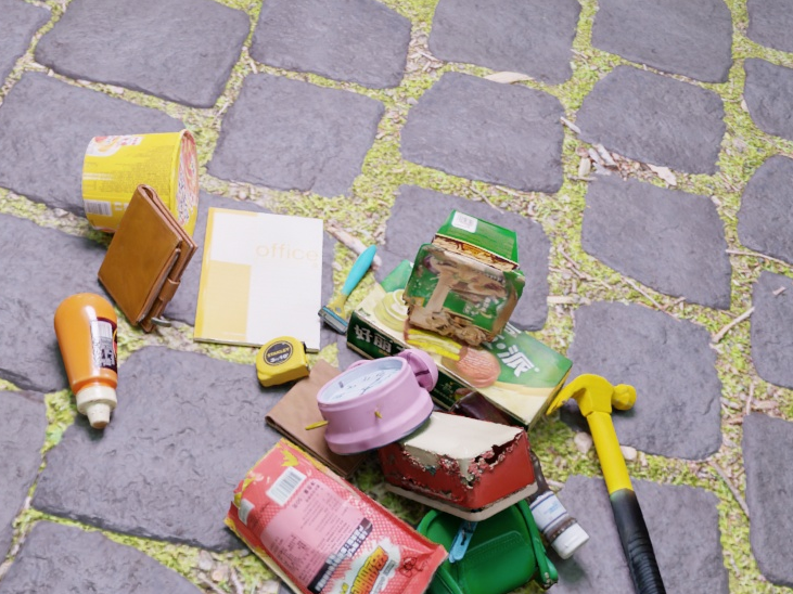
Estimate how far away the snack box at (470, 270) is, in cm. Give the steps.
Edge pixels: (488, 221), (449, 337)
Actual size ≈ 13.5 cm
Apparent size = sqrt((488 - 449)^2 + (337 - 221)^2) = 122 px
Focal length ≈ 1000 px
Distance from the camera = focal length * actual size / apparent size = 1000 * 13.5 / 122 = 110.7 cm
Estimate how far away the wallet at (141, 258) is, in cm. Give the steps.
Edge pixels: (139, 185), (148, 332)
Actual size ≈ 16.2 cm
Apparent size = sqrt((148 - 139)^2 + (332 - 185)^2) = 147 px
Distance from the camera = focal length * actual size / apparent size = 1000 * 16.2 / 147 = 110.2 cm
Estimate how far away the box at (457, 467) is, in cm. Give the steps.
Edge pixels: (378, 452), (536, 485)
Actual size ≈ 16.2 cm
Apparent size = sqrt((536 - 378)^2 + (485 - 452)^2) = 161 px
Distance from the camera = focal length * actual size / apparent size = 1000 * 16.2 / 161 = 100.6 cm
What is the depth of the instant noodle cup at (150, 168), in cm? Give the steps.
Edge pixels: (81, 181), (198, 181)
Actual size ≈ 13.7 cm
Apparent size = 198 - 81 = 117 px
Distance from the camera = focal length * actual size / apparent size = 1000 * 13.7 / 117 = 117.1 cm
